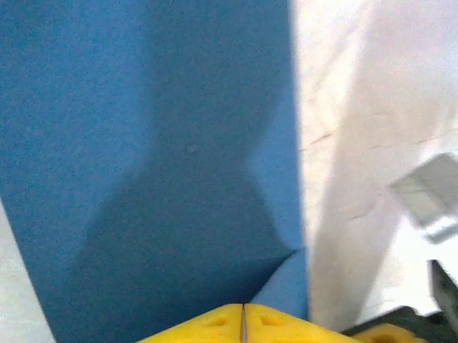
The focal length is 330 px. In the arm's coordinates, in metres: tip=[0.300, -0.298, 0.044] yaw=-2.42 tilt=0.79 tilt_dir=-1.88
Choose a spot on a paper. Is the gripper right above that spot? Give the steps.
Paper: pixel (146, 163)
Going straight down, the gripper lands at: (197, 298)
Gap right in the picture ≈ -0.016 m
Gap up in the picture ≈ 0.045 m
Picture right, in the arm's axes = (cos(yaw), sin(yaw)) = (cos(-2.42), sin(-2.42)) = (-0.751, -0.661)
Picture up, in the arm's axes = (-sin(yaw), cos(yaw)) = (0.661, -0.751)
Move = gap right × picture right + gap up × picture up = -0.016 × (-0.751, -0.661) + 0.045 × (0.661, -0.751) = (0.042, -0.023) m
New position = tip + move = (0.300, -0.298) + (0.042, -0.023) = (0.342, -0.321) m
Length of the move = √(0.042² + (-0.023)²) = 0.048 m
Lined up (within 0.02 m)? 0.048 ≥ 0.02, so no
